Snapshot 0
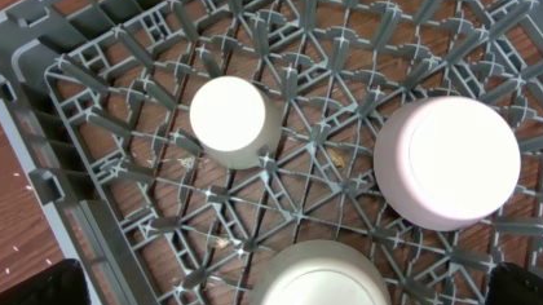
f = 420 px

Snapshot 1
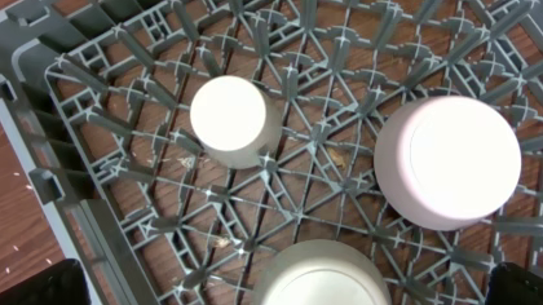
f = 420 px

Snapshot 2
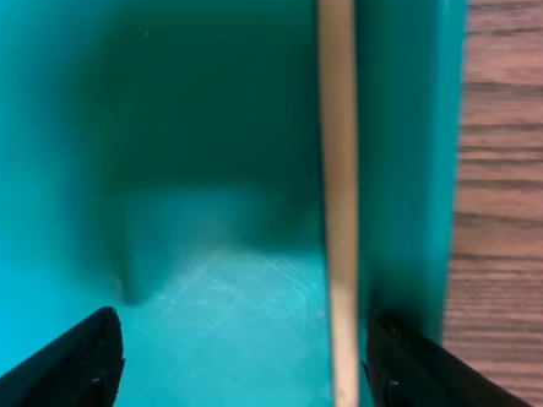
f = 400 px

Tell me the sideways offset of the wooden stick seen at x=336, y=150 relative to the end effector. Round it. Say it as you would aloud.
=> Right by two centimetres
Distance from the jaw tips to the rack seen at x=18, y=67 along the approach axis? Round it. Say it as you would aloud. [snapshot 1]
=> Thirty centimetres
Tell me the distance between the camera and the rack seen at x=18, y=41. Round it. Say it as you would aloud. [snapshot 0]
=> Thirty-seven centimetres
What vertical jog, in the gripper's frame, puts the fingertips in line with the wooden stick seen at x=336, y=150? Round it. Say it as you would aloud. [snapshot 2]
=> Up by four centimetres
